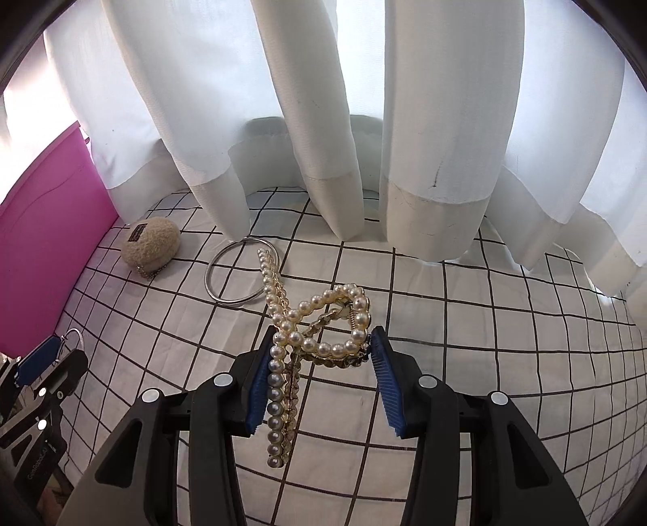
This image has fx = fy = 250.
- Estimate depth: pixel (193, 419).
- ~0.055 meters
- Please estimate how far pixel (405, 174) lies from pixel (229, 186).
- ~0.146 meters
- Camera distance of pixel (502, 336)?
- ~0.164 meters
- Which is the far one, pixel (435, 170) or pixel (115, 304)?
- pixel (115, 304)
- How far is it from pixel (435, 170) over to pixel (309, 242)?
- ~0.132 meters
- Which one's further back, pixel (405, 174) or pixel (229, 186)?
- pixel (229, 186)
